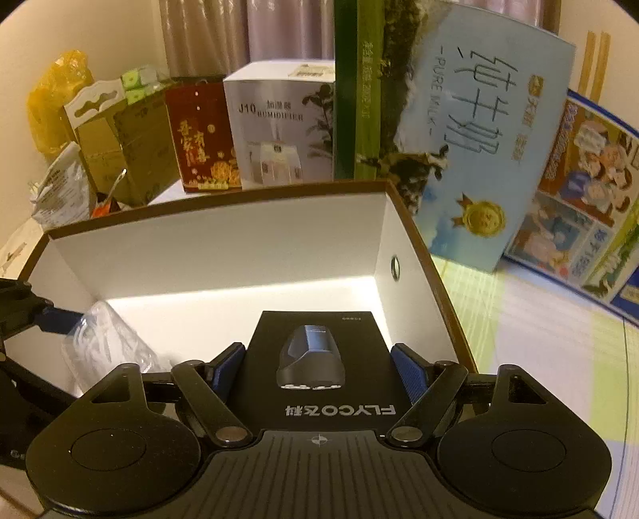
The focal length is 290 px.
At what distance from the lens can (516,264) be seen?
0.322 metres

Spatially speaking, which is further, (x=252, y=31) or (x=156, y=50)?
(x=156, y=50)

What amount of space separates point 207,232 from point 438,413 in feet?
0.751

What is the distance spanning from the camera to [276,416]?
0.094 m

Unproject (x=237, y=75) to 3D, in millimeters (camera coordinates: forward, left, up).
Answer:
(270, 92, 224)

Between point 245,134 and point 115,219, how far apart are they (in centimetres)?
17.9

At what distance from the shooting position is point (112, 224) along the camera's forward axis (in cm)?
21.8

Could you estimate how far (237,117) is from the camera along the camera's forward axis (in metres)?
0.300

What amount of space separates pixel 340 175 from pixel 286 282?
0.127 meters

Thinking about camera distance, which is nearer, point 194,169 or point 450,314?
point 450,314

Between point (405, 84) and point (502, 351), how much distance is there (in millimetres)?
263

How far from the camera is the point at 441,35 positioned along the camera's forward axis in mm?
159

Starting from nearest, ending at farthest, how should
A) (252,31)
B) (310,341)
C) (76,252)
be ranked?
1. (310,341)
2. (76,252)
3. (252,31)

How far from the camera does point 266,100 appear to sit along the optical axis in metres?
0.271

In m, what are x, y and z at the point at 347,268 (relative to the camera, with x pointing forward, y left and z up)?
(0.295, -0.028, 0.008)

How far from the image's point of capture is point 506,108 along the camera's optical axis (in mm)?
180

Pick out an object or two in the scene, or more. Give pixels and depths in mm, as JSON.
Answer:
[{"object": "black rectangular cardboard shaver carton", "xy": [319, 359], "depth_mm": 119}]

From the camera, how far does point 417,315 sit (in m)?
0.196
